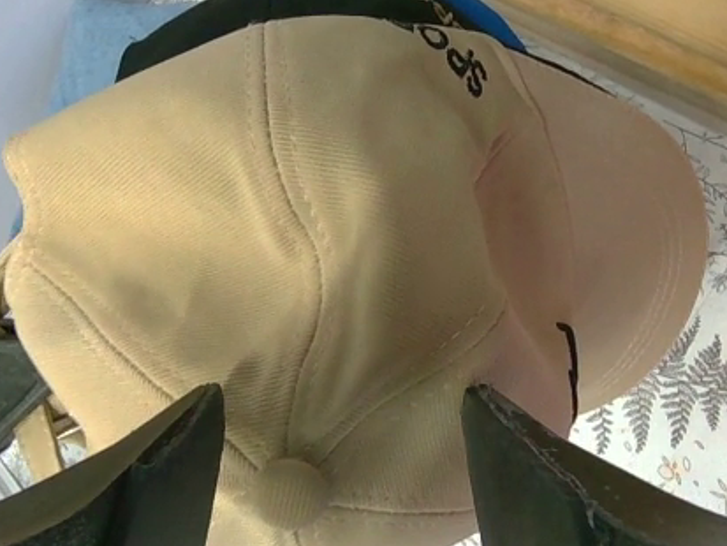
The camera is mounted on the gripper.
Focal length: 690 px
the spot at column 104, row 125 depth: 0.173 meters
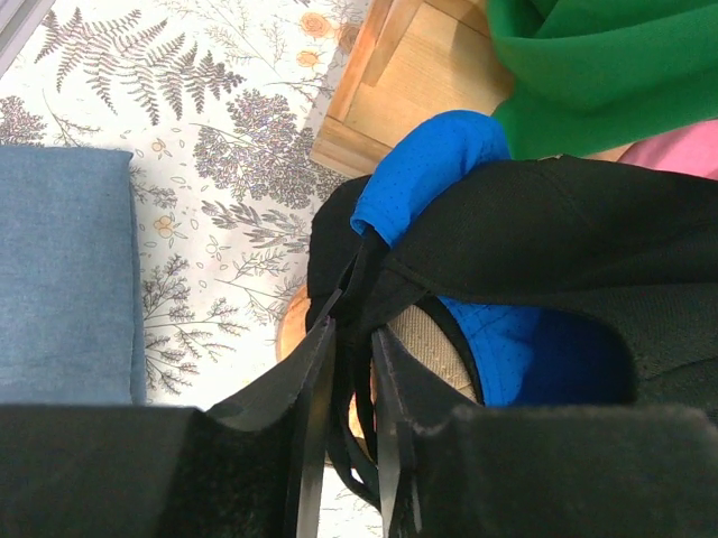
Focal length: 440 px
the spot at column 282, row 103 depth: 0.390 meters
